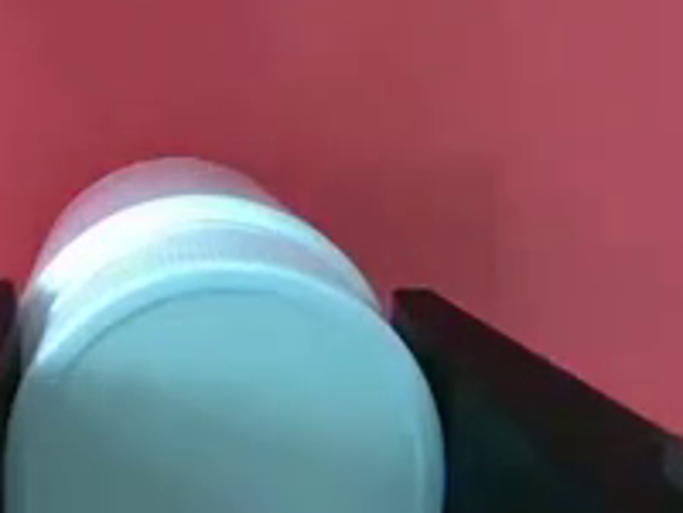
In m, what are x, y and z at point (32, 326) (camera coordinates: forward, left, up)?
(0.093, 0.027, -0.006)

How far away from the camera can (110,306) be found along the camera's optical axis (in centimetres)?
8.5

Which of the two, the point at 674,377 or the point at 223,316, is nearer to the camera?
the point at 223,316

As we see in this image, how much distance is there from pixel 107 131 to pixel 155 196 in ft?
0.181

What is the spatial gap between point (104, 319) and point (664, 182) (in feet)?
0.386

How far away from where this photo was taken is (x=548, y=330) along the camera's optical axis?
18.0cm

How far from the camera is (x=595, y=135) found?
7.01 inches

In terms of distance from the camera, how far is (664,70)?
7.05 inches

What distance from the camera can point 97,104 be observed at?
6.35 inches

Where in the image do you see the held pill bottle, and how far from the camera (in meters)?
(213, 429), 0.089 meters

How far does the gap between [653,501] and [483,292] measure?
10.5 centimetres

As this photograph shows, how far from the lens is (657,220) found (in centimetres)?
18.1

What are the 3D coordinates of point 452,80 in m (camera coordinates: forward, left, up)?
(0.172, -0.016, 0.027)

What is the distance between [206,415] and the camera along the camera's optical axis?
88 mm

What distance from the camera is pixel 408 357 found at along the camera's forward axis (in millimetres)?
92

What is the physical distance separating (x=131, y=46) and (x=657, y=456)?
4.21 inches

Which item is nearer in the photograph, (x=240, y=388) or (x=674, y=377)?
(x=240, y=388)
